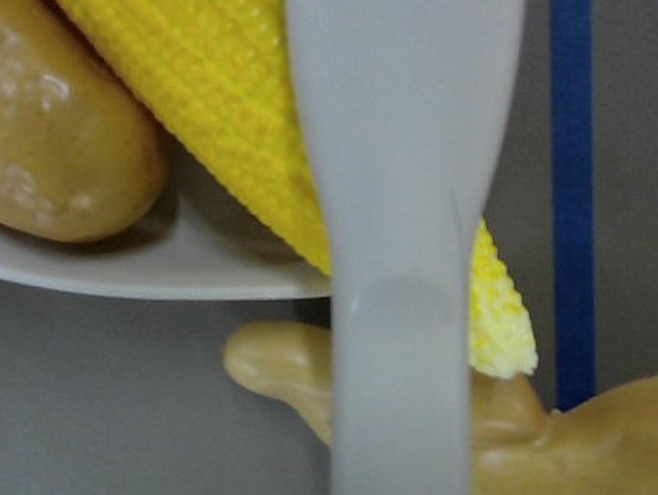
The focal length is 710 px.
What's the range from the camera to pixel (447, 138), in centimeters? I'd estimate 11.3 centimeters.
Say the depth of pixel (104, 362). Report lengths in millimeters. The depth is 225 millimeters.
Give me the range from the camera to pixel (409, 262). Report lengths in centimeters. It's roughly 11.3 centimeters from the lens.
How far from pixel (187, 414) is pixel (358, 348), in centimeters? Just about 12.3 centimeters.
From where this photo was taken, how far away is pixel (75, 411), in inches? It's 9.1 inches away.
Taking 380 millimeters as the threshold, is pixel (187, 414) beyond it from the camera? nope
